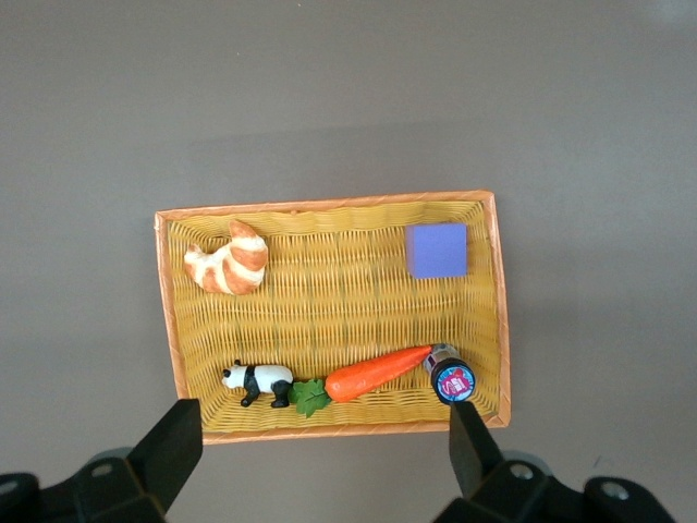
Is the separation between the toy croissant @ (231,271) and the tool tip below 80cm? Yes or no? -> yes
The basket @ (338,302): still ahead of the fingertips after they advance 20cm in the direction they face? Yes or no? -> yes
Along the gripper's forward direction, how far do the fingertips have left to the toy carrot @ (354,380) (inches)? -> 14.1in
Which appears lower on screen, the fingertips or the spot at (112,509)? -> the spot at (112,509)
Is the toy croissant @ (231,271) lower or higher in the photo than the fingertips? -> higher
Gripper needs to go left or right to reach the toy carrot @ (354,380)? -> right
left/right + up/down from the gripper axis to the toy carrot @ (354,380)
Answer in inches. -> 0.5in right; 4.5in down
